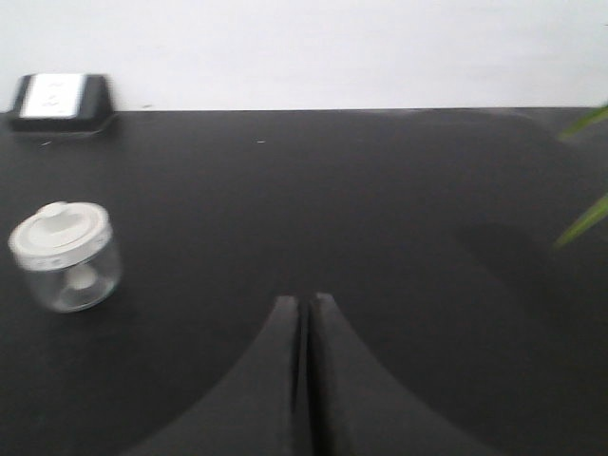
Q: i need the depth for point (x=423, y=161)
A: 69.8cm
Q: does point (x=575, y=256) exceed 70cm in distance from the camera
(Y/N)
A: N
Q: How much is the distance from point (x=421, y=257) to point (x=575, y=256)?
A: 16.7cm
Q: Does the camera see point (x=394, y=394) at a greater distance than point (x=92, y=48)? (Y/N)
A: N
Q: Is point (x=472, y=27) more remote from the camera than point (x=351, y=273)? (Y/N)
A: Y
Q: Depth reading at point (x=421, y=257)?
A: 51.7cm
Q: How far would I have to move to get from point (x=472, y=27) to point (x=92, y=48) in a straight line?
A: 63.8cm
